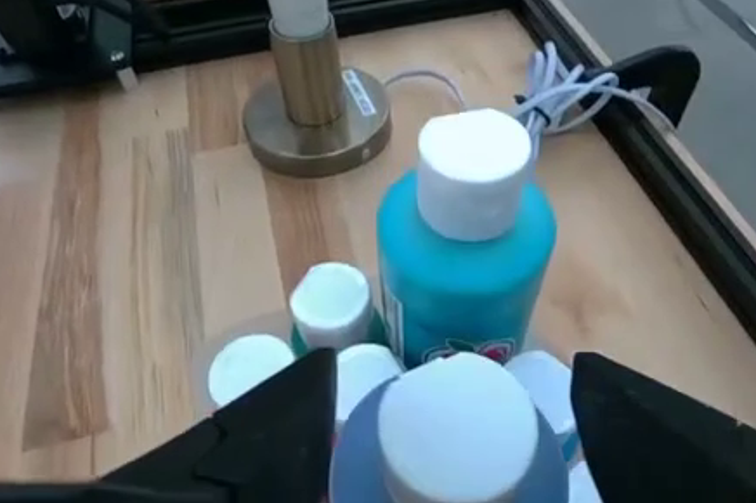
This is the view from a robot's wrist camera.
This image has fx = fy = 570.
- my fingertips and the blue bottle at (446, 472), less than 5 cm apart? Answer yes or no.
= Yes
